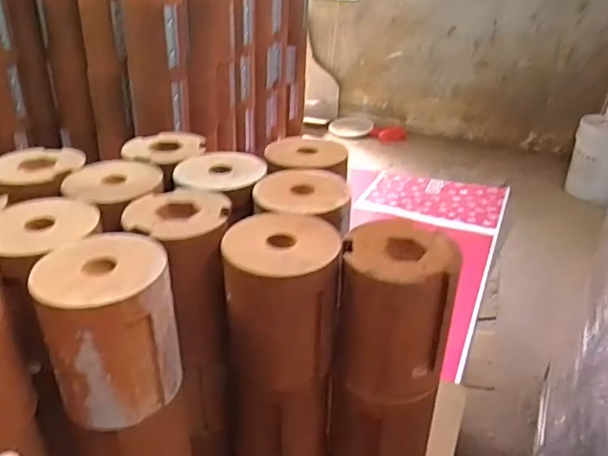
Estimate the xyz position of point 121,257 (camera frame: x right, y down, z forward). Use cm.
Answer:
(-11.5, 1.8, 33.7)

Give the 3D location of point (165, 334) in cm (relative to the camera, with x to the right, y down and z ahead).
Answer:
(-8.9, 6.8, 34.1)

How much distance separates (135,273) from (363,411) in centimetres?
18.6

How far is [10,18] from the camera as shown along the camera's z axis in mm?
761

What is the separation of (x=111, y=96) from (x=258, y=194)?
457 millimetres

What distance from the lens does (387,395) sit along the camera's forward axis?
1.196ft

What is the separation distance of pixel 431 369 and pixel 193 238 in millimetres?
188

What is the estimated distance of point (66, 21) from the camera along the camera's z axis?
74.1cm

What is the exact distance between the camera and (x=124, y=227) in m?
0.376

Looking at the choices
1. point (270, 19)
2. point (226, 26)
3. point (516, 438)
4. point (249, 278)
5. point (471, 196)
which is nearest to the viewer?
point (249, 278)

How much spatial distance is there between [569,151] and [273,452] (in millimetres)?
2346

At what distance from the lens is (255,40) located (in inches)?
37.09

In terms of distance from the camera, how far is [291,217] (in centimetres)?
38.8

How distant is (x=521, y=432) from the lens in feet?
4.605

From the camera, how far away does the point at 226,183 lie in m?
0.433

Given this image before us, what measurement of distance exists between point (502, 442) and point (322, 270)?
1.298m

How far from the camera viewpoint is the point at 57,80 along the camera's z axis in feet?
2.607

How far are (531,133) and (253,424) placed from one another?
8.482 feet

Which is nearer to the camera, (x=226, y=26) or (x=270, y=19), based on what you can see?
(x=226, y=26)

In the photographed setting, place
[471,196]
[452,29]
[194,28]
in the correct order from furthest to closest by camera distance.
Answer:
[452,29], [471,196], [194,28]

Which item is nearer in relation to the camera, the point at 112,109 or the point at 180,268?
the point at 180,268

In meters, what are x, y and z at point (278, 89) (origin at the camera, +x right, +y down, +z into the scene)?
(-0.052, -0.283, 1.086)

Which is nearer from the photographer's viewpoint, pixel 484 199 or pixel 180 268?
pixel 180 268
